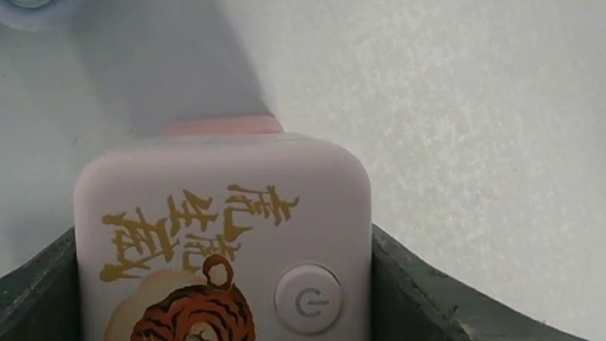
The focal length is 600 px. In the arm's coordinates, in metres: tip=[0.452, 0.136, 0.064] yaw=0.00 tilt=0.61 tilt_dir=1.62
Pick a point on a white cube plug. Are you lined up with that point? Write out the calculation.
White cube plug: pixel (223, 281)
Where the gripper would land if lowered straight down: (227, 234)
Error right in the image ≈ 0.000 m
Error up in the image ≈ 0.007 m (measured in the arm's xy plane; from this camera angle, the point appears below the landing spot)
Image right, in the arm's axes = (cos(yaw), sin(yaw)) = (cos(0.00), sin(0.00)) = (1.000, 0.000)
Image up, in the arm's axes = (-sin(yaw), cos(yaw)) = (0.000, 1.000)
Move = error right × image right + error up × image up = 0.000 × (1.000, 0.000) + 0.007 × (0.000, 1.000) = (0.000, 0.007) m
New position = tip + move = (0.452, 0.136) + (0.000, 0.007) = (0.452, 0.143) m
Length of the move = √(0.000² + 0.007²) = 0.007 m
Lined up (within 0.02 m)? 0.007 < 0.02, so yes
